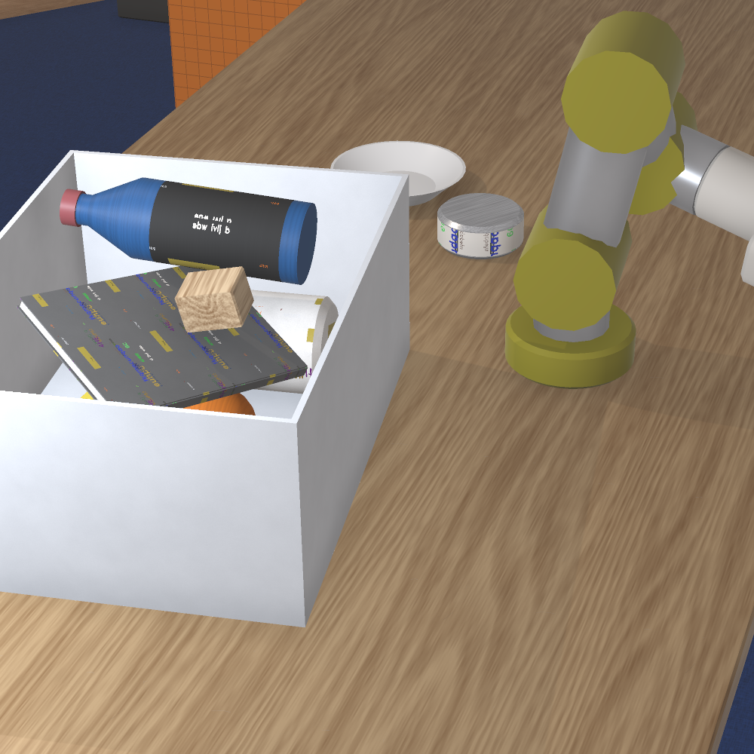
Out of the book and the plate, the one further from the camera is the plate.
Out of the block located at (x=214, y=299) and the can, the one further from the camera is the can.
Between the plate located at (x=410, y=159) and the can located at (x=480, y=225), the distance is 0.2 metres.
